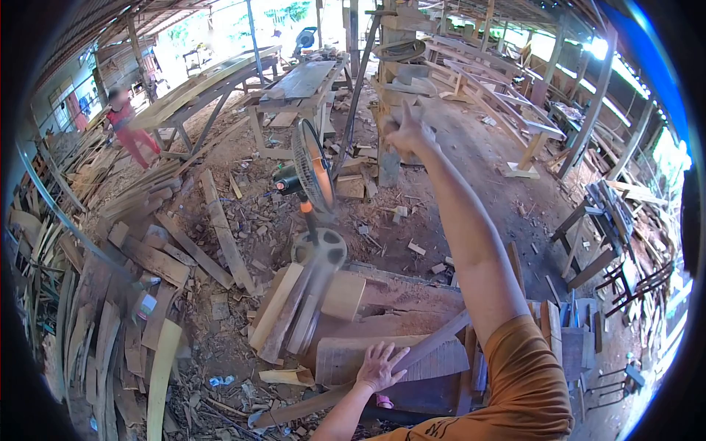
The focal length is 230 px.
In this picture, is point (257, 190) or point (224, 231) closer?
point (224, 231)

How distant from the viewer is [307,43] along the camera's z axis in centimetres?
219.2

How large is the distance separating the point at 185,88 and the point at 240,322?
10.349 ft

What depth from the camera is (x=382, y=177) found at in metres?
1.810

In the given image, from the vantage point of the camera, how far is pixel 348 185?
1.819m

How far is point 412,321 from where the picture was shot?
26.54 inches

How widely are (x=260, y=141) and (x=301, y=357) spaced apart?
194.4cm

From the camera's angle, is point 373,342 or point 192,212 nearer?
point 373,342

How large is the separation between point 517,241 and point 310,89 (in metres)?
2.114

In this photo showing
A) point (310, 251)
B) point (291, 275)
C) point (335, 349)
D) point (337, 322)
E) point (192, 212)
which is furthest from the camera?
point (192, 212)

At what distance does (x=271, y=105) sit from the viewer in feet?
4.952

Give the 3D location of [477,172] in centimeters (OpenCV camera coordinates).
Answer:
(129.2, -50.4, 206.2)

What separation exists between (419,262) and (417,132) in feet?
4.065

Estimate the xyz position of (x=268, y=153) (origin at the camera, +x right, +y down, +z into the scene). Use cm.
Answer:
(-84.7, -68.4, 208.9)

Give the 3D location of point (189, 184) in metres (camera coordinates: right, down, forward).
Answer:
(-1.692, -0.377, 1.870)

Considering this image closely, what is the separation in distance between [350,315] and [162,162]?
3.183m

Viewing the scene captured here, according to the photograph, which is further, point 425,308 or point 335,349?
point 425,308

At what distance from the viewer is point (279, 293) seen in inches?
27.68

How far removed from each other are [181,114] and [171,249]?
4.530ft

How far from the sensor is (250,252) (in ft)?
5.260

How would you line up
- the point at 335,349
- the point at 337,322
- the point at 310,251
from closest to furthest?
the point at 335,349 → the point at 337,322 → the point at 310,251

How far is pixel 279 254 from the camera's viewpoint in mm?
1583

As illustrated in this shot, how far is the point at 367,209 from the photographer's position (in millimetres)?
1749
